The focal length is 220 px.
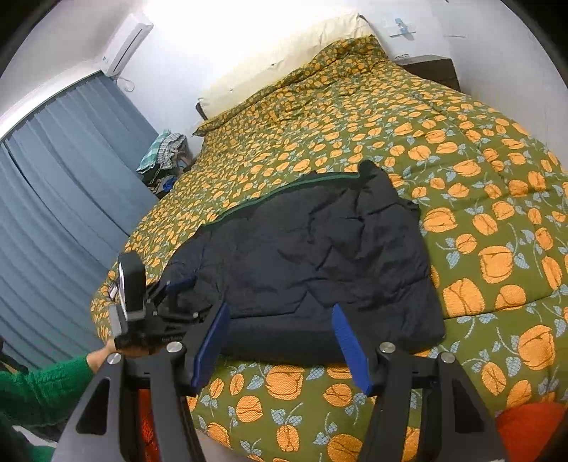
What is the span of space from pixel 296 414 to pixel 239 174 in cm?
74.3

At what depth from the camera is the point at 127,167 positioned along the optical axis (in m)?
1.706

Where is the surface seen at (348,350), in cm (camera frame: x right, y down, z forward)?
(3.0, 4.5, 8.4)

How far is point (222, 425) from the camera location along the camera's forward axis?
0.194m

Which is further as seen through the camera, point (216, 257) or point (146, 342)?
point (216, 257)

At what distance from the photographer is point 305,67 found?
43.99 inches

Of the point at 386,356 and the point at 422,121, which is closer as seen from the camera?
the point at 386,356

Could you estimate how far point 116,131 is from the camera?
5.233ft

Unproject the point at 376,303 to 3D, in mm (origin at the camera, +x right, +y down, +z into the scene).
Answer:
(89, 54, 185)

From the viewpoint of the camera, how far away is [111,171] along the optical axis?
5.130ft

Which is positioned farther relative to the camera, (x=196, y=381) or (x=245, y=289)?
(x=245, y=289)

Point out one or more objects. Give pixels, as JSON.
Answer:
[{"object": "bed", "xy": [479, 178]}, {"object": "pillow", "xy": [284, 46]}, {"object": "nightstand", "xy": [433, 68]}]

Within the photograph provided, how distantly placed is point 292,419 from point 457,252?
0.251m

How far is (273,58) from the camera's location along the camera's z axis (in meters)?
1.182

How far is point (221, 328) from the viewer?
0.095 meters

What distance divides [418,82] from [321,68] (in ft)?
2.774

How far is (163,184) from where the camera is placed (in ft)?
6.600

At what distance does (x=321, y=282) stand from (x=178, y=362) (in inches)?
6.66
